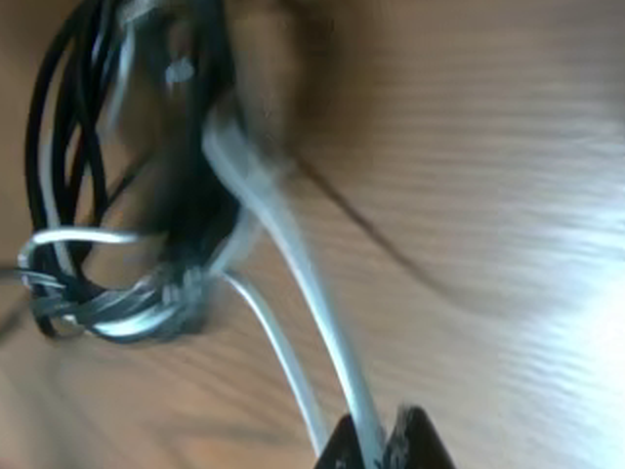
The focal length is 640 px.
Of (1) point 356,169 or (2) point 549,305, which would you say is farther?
(1) point 356,169

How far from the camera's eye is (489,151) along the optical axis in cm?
14.2

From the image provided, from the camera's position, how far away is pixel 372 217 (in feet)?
0.565

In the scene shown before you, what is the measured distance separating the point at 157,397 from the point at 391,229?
0.586 ft

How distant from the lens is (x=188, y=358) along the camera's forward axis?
267 millimetres

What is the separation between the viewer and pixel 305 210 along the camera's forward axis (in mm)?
188

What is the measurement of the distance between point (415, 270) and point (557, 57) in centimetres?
6.7

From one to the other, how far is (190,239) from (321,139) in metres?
0.060

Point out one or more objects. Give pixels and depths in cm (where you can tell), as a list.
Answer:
- white cable (305, 286)
- black coil (120, 149): 23.3 cm

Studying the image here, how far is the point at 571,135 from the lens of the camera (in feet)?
0.418

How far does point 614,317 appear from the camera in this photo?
135 millimetres

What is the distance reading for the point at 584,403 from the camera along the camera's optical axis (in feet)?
0.485

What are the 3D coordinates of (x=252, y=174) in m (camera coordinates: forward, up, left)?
(0.198, 0.018, 0.018)

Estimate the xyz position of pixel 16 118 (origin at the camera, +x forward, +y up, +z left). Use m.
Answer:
(0.289, 0.051, 0.128)

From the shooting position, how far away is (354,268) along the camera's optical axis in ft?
0.604

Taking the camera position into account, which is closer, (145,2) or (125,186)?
(145,2)

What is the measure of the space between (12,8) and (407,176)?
186 mm

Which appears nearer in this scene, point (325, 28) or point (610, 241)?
point (610, 241)
